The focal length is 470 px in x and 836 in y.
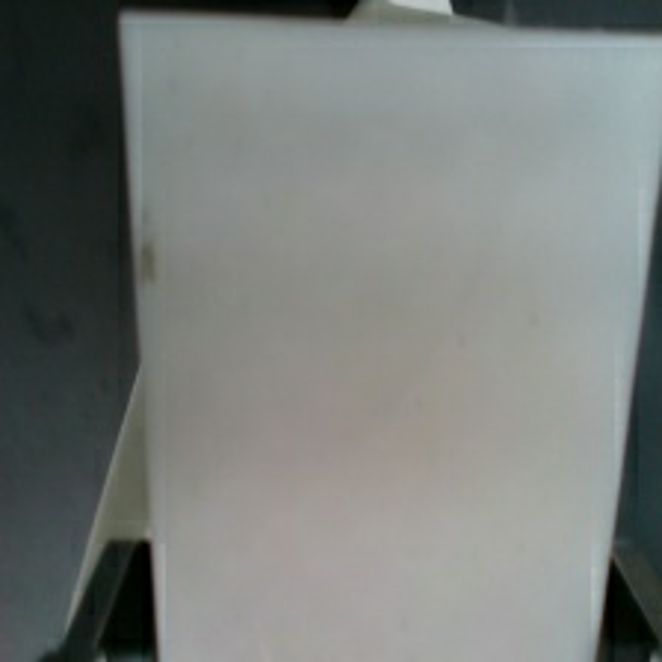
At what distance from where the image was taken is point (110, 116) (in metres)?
0.20

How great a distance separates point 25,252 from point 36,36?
53 mm

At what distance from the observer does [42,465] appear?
22.9 cm

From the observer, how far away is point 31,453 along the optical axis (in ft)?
0.74

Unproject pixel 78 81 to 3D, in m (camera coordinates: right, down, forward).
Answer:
(-0.109, -0.058, 0.198)

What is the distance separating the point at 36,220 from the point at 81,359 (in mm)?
40

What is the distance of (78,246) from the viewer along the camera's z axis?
0.21 m

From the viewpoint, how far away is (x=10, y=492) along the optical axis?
0.23 metres

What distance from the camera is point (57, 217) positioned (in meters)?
0.21

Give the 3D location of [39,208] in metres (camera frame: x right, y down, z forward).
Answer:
(-0.130, -0.029, 0.205)

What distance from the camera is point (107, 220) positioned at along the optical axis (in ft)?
0.69

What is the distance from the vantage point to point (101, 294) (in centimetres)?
21.7

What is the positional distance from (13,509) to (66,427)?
0.123 feet

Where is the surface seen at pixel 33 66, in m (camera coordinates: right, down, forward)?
(-0.126, -0.061, 0.195)

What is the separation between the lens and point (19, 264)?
0.685 ft
